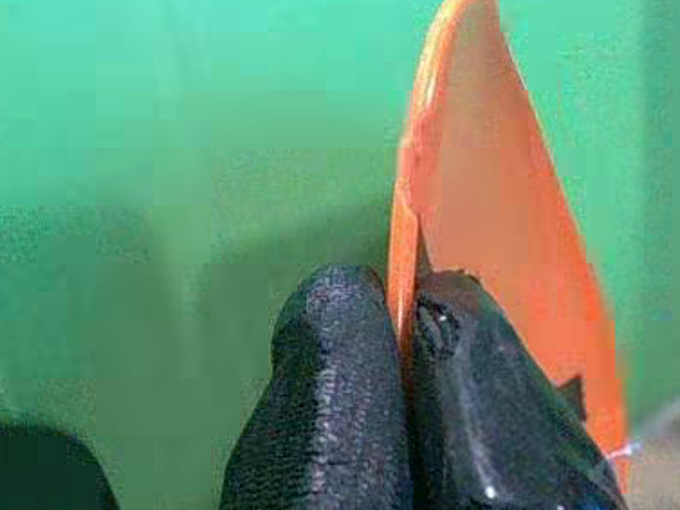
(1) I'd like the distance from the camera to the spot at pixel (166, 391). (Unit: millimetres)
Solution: about 285 mm
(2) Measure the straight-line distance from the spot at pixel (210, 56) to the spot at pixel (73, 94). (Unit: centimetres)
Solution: about 4.6 cm
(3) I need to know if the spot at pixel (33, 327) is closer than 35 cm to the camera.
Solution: yes
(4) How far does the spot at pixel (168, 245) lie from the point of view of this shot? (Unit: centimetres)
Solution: about 26.5 cm
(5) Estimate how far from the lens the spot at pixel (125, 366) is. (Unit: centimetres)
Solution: about 27.4 cm
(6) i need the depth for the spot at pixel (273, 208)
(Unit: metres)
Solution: about 0.275 m
